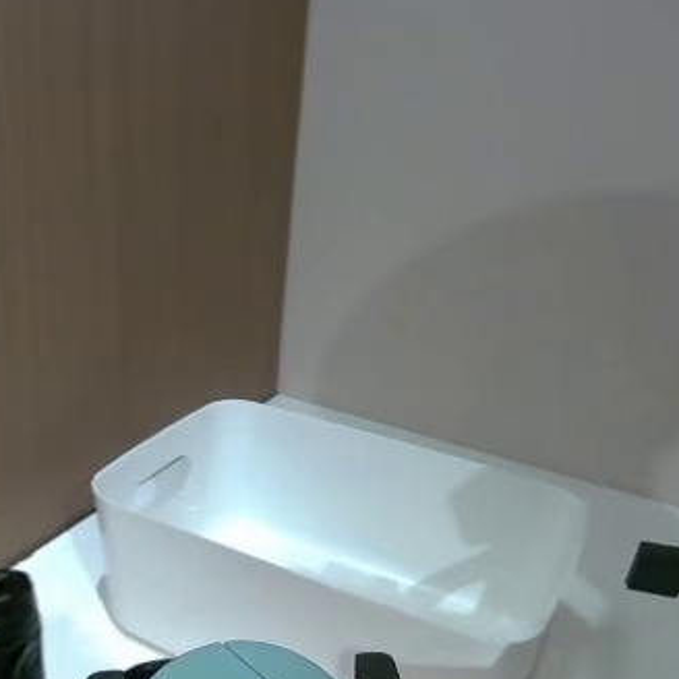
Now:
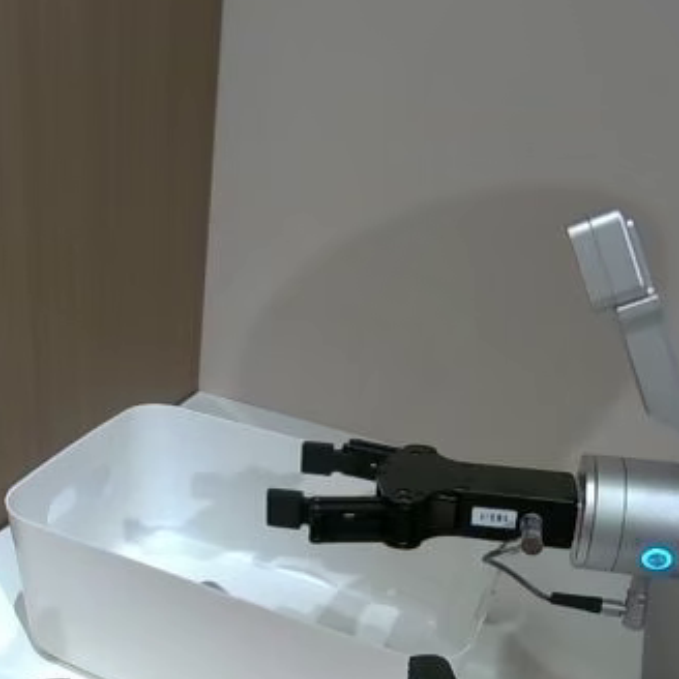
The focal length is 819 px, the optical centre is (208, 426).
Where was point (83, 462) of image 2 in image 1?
[167, 450]
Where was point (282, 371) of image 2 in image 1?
[363, 370]
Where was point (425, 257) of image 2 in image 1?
[508, 254]
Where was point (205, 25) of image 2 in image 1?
[289, 32]
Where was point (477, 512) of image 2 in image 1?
moved
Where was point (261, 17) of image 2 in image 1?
[344, 22]
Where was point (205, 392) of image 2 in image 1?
[285, 394]
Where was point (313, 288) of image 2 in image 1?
[394, 287]
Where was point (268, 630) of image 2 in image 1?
[342, 607]
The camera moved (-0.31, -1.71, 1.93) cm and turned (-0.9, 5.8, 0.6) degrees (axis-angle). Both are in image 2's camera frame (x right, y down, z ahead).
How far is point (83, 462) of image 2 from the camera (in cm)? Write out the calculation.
Match in image 1: (167, 450)
Lens distortion: small
With the camera's turn undone = (167, 450) rotated by (0.9, -5.8, -0.6) degrees = (83, 438)
Disparity in y = 438 - 462 = -24 px
Pixels from centre = 438 - 426 = 12 px
Depth = (focal length * move down - pixels from centre * move ahead) / disparity = (819 * (-1.71) - 12 * 1.93) / (-24) = (-1400.49 - 23.16) / (-24) = -1423.65 / (-24) = 59.3 cm
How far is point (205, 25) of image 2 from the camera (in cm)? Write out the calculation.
Match in image 1: (289, 32)
Lens distortion: small
With the camera's turn undone = (289, 32) rotated by (0.9, -5.8, -0.6) degrees = (202, 18)
Disparity in y = 18 - 25 = -7 px, too small to triangulate
Depth ≈ 76.5 cm
